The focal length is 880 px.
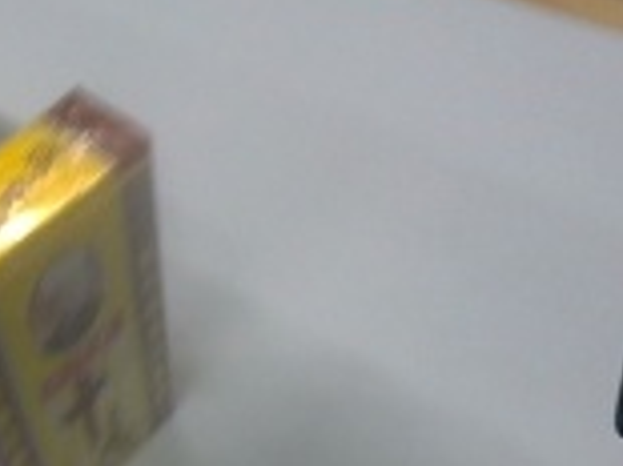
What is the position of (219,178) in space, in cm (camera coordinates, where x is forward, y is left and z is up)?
(33.5, 3.6, 2.1)

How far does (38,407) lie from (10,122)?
186 millimetres

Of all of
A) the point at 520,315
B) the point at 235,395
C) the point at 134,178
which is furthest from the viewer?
the point at 520,315

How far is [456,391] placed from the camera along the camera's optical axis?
283 millimetres

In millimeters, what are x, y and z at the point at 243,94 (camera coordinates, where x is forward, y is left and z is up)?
(368, 29, 58)

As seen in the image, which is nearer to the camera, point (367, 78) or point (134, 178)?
point (134, 178)

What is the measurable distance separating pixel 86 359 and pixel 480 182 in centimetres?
19.0

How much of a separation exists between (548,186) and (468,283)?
0.059 m

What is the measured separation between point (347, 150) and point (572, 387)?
0.401 feet

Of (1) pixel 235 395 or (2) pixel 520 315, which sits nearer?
(1) pixel 235 395

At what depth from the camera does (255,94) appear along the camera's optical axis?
36.8 cm

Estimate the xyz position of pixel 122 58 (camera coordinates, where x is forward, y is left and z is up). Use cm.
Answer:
(37.9, 8.3, 7.7)

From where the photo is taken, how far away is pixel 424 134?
0.359 m

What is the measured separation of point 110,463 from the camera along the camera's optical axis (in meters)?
0.248

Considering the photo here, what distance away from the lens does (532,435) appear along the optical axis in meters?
0.276

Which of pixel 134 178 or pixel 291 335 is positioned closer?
pixel 134 178

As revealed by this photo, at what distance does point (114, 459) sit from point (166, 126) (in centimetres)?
15.1

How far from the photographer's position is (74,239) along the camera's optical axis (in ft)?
0.563

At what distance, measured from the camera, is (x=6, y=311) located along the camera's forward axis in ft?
0.540

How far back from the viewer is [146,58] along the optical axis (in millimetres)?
378

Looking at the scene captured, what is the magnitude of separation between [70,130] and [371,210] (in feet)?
0.559

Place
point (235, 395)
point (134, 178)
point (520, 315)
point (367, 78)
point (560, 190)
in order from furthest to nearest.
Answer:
point (367, 78)
point (560, 190)
point (520, 315)
point (235, 395)
point (134, 178)

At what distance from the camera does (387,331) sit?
0.972ft
